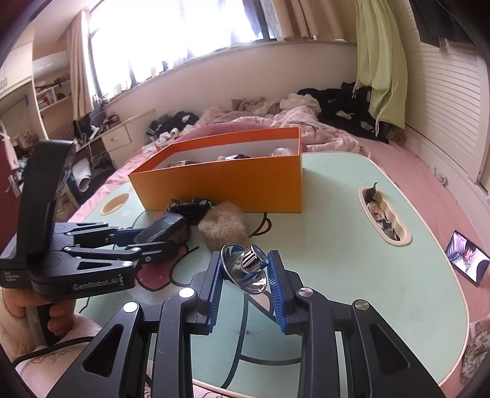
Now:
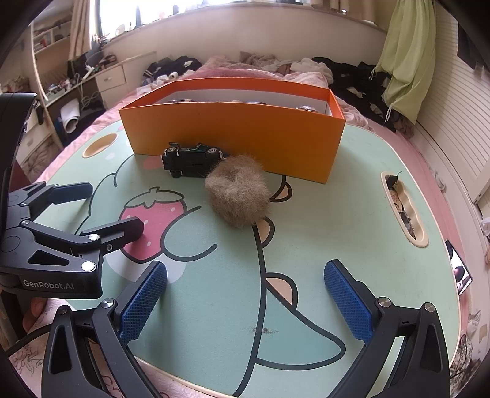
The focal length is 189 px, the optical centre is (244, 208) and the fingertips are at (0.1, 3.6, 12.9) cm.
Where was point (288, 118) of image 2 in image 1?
[260, 166]
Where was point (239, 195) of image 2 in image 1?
[221, 232]
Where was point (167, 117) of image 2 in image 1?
[168, 179]
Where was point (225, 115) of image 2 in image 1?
[211, 173]
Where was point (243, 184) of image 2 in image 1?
[223, 224]
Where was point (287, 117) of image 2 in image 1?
[259, 165]
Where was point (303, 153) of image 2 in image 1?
[276, 192]
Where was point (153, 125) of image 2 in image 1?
[158, 186]
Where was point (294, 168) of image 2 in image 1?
[270, 205]
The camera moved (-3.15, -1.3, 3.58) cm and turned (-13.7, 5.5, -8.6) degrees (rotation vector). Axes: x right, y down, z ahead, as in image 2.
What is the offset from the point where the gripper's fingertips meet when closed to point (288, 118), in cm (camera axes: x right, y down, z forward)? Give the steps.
Same point in image 1: (260, 166)
Lens distortion: too large to triangulate
Estimated depth ≈ 13.0 cm
Right of the camera ≈ 3.4 cm
Down from the camera ≈ -6.9 cm
Offset = (right, down, depth) − fingertips = (3.4, -6.9, 13.0) − (0.1, 3.6, 12.9) = (3.3, -10.5, 0.1) cm
Between the fingers? no
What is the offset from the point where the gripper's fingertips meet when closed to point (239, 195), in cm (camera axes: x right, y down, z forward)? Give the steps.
Same point in image 1: (221, 232)
Lens distortion: small
With the camera's turn undone = (221, 232) rotated by (13.7, -5.5, 8.6) degrees = (202, 182)
Parallax in x = 202 − 239 = -37 px
Pixels from centre = 202 − 244 = -42 px
Depth = (focal length × move right − pixels from centre × move ahead) / parallax = (189 × (-3.15) − (-42) × 3.58) / (-37) = (-595.35 − (-150.36)) / (-37) = -444.99 / (-37) = 12.0 cm
Right of the camera = (x − centre x) × depth / focal length = (239 − 244) × 12.0 / 189 = -0.3 cm
Down from the camera = (y − centre y) × depth / focal length = (195 − 208) × 12.0 / 189 = -0.8 cm
Offset = (right, down, depth) − fingertips = (-0.3, -0.8, 12.0) − (0.1, 3.6, 12.9) = (-0.4, -4.4, -0.9) cm
Between the fingers? no
